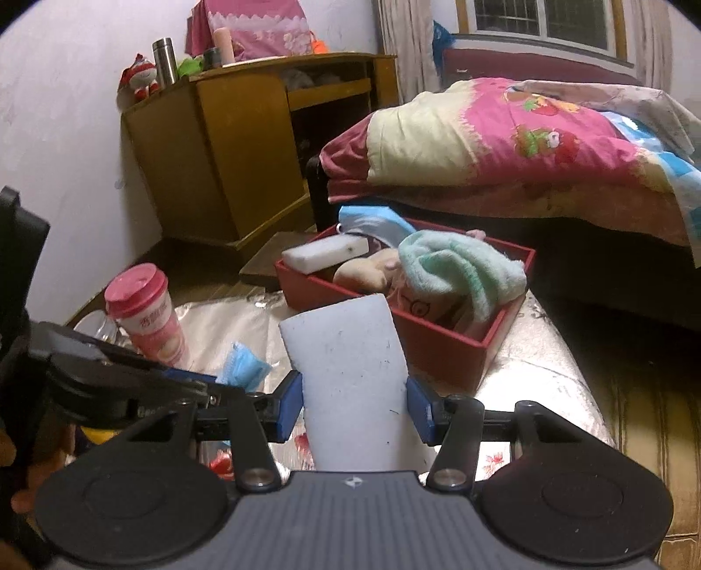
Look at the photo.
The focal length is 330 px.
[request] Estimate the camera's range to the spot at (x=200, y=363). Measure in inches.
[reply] Approx. 15.1 inches.
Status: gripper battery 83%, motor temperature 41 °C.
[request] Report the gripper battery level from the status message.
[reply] 83%
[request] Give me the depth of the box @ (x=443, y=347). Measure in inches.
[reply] Approx. 11.6 inches.
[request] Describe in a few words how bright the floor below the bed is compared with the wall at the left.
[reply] Much darker, in shadow
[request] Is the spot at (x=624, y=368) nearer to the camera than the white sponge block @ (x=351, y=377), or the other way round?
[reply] The white sponge block @ (x=351, y=377).
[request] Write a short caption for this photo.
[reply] Gripper holding a white block in a bedroom
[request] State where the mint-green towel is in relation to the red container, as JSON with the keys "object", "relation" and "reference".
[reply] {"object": "mint-green towel", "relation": "in", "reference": "red container"}
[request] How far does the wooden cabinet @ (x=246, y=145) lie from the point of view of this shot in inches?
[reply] Approx. 32.1 inches.
